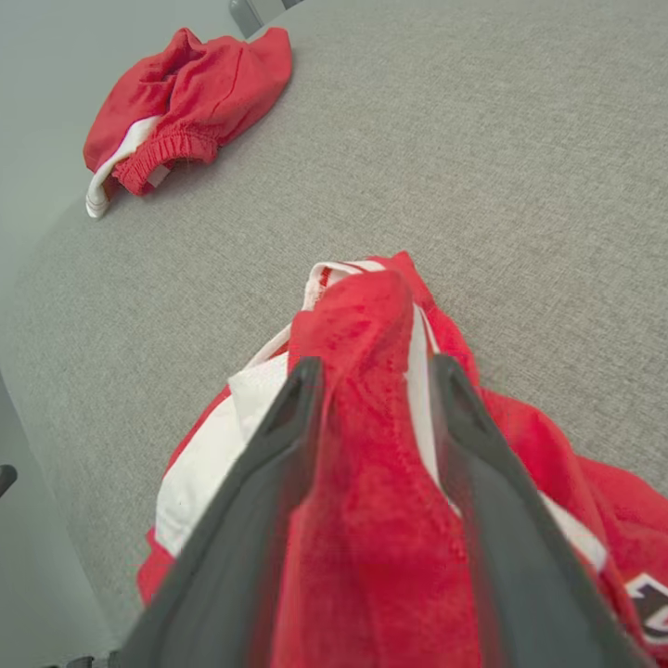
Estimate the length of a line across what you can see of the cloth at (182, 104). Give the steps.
Actual size: about 19.4 cm
Endpoints: (93, 175), (280, 28)
Apparent size = sqrt((280 - 93)^2 + (175 - 28)^2) = 238 px
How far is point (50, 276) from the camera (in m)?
0.374
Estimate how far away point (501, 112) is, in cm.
24.8
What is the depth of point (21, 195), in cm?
80.5
